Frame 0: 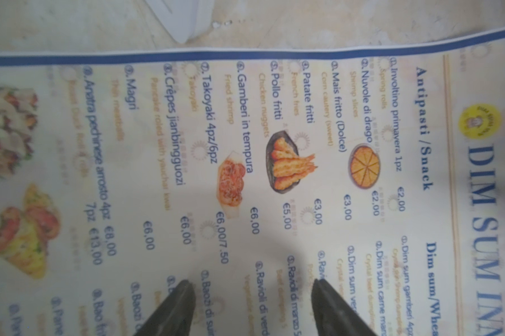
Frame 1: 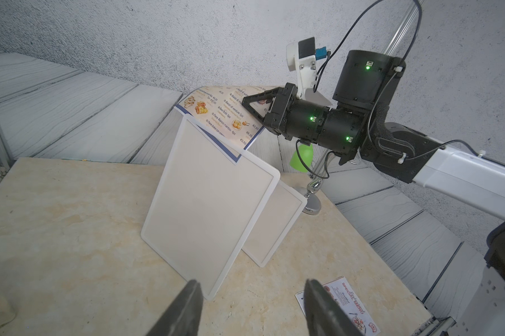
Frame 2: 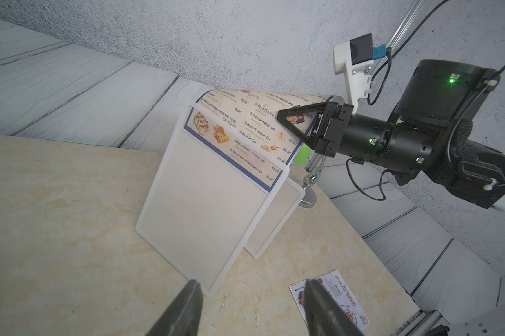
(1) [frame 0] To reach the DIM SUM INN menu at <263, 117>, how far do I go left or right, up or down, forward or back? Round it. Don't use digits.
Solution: zero inches to the right, three inches up, one inch forward
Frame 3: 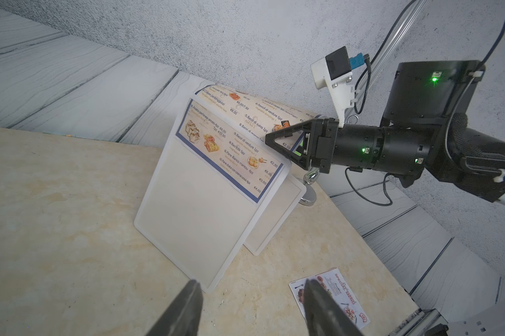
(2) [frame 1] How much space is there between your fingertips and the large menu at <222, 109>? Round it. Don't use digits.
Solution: twelve inches
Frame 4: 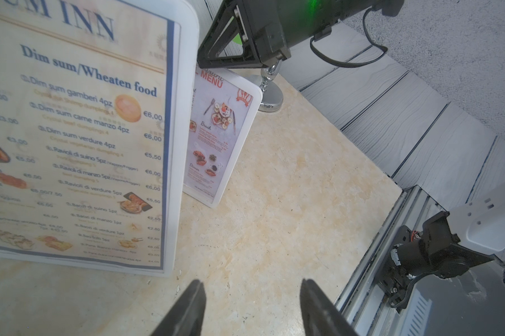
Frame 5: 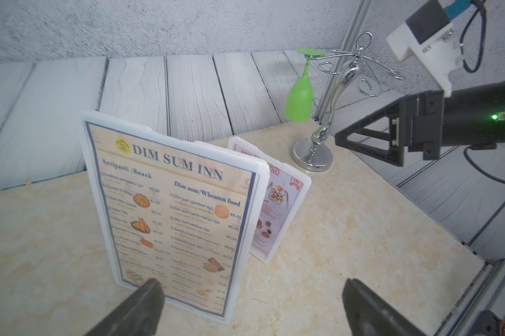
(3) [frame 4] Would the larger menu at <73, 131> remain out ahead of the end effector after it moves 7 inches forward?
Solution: no
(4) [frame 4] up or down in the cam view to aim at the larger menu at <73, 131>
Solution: up
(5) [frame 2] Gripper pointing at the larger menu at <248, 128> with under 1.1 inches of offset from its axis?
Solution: yes
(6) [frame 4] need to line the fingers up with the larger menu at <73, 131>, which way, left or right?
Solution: left
